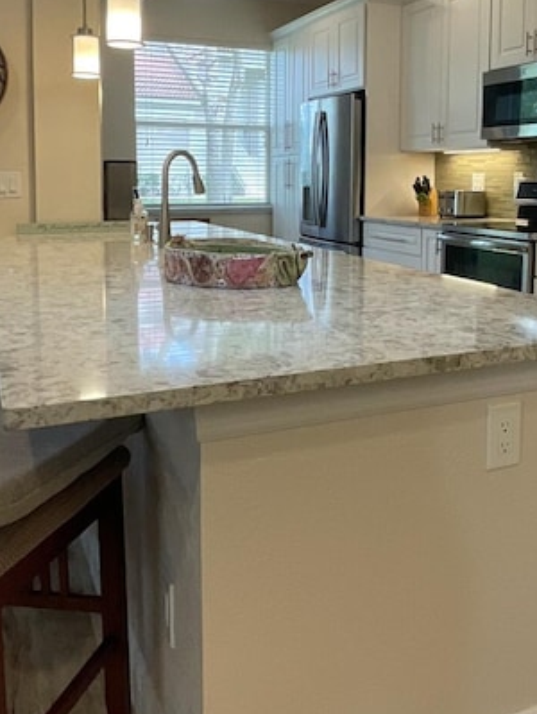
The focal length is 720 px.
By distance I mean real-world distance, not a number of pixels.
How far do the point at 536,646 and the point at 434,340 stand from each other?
27.3 inches

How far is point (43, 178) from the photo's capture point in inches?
135

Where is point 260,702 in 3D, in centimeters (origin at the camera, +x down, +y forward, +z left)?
(53, 124, 1)

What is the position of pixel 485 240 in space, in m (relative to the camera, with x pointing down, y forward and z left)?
(-0.64, 3.75, -1.17)

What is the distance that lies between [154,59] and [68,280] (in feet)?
14.6

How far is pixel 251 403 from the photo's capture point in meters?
1.09

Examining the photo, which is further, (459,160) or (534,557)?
(459,160)

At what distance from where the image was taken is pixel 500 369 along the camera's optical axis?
1264 mm

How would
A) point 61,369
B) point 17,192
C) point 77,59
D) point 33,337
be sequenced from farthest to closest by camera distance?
point 17,192 → point 77,59 → point 33,337 → point 61,369

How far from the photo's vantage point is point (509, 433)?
4.29 ft

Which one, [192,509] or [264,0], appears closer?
[192,509]

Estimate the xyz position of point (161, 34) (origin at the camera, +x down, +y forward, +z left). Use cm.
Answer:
(-266, 559, 88)

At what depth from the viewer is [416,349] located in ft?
3.69

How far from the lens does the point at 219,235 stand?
2612 mm

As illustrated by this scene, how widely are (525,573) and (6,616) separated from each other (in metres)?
1.37

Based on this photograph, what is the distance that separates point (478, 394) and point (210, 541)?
20.2 inches

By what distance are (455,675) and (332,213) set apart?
4028 millimetres

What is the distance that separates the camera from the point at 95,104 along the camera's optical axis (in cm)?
341

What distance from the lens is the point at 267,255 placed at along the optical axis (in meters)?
1.77

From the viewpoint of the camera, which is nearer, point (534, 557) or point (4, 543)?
point (4, 543)

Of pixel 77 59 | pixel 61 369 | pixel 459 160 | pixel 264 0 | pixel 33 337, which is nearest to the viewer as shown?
pixel 61 369

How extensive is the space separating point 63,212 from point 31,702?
7.68 ft

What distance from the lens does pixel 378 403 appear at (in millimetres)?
1182
